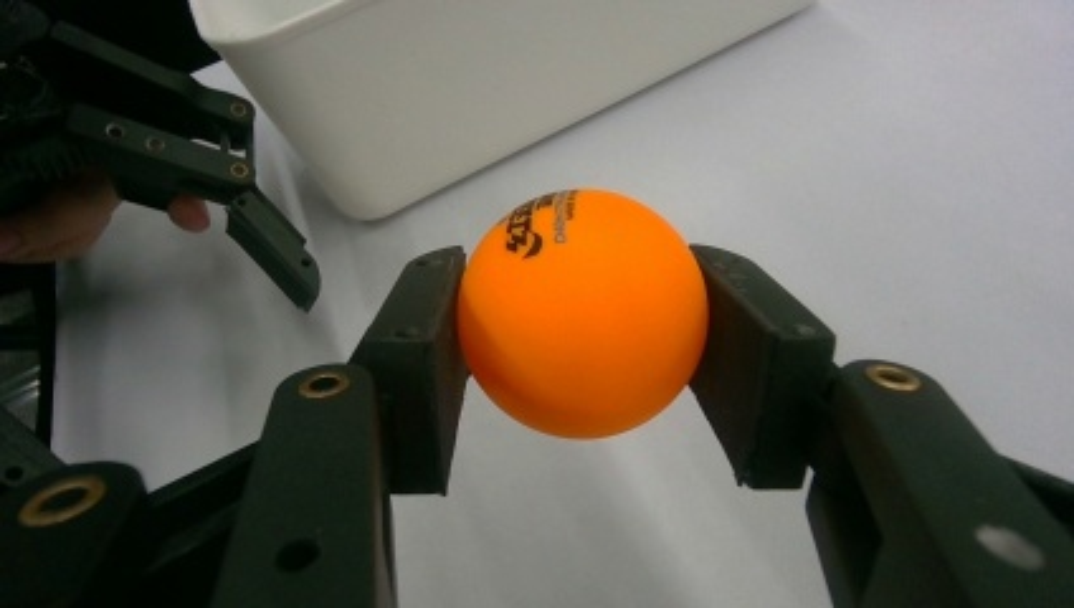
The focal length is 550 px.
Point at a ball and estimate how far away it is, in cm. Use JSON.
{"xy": [581, 312], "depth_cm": 8.2}
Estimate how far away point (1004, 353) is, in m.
0.17
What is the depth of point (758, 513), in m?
0.15
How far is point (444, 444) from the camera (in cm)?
8.3
